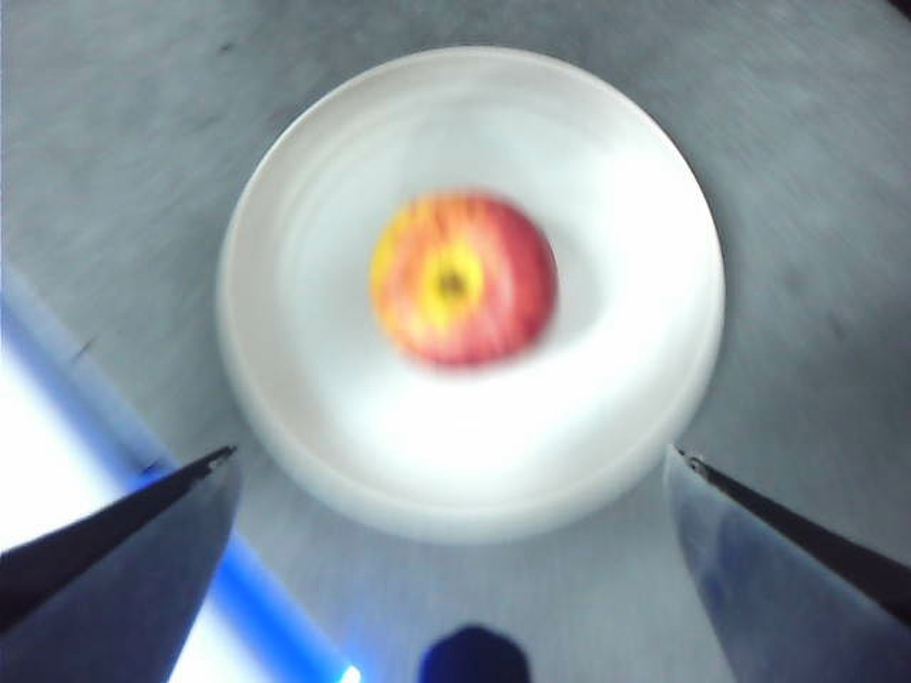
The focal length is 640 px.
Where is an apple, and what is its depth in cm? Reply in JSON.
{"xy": [463, 269], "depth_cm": 22.0}
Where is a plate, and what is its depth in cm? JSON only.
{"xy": [498, 451], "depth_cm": 27.0}
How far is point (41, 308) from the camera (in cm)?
29.9
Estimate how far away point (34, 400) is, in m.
0.294
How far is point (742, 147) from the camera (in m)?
0.279
